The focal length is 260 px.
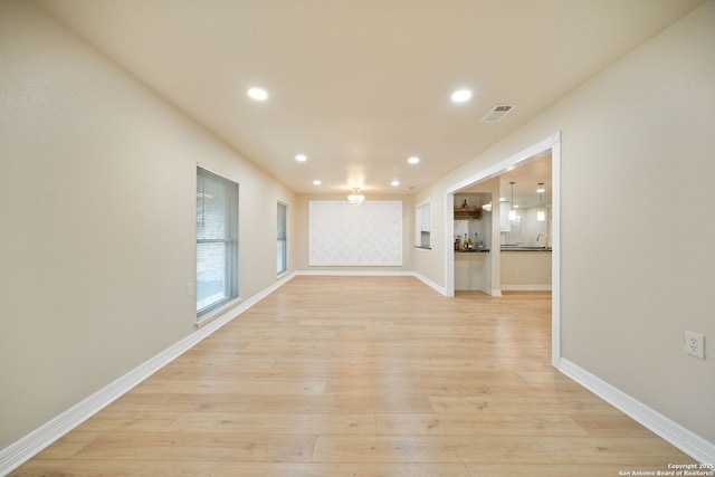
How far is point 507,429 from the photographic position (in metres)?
1.64

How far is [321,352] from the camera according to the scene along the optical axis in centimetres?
273

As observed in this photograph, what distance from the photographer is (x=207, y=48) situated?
5.74 ft

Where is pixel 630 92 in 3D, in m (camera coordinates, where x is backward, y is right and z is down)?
(-1.78, 1.86, -1.00)

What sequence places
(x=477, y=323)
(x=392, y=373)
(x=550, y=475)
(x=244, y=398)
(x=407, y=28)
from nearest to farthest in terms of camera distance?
(x=550, y=475) → (x=407, y=28) → (x=244, y=398) → (x=392, y=373) → (x=477, y=323)

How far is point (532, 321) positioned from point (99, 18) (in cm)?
528

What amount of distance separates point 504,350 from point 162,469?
9.77ft

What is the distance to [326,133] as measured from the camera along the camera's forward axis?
3.22 meters

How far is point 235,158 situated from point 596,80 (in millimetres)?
4161

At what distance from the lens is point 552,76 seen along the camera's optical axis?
204 centimetres

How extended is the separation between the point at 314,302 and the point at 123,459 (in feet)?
11.4

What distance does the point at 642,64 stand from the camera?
170 cm

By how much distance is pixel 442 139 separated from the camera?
3445 millimetres

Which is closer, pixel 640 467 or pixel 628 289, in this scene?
pixel 640 467

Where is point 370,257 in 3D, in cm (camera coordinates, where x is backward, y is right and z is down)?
(-816, 40, 59)

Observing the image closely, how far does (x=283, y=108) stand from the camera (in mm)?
2580

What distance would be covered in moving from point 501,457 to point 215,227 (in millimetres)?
3838

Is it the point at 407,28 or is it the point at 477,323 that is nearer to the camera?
the point at 407,28

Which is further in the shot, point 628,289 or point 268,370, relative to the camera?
point 268,370

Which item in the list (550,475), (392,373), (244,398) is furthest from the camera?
(392,373)

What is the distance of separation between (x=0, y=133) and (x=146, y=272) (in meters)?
1.26

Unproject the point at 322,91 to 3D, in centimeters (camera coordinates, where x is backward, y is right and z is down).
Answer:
(-226, -30, -128)

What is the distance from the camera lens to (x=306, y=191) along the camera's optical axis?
25.3ft
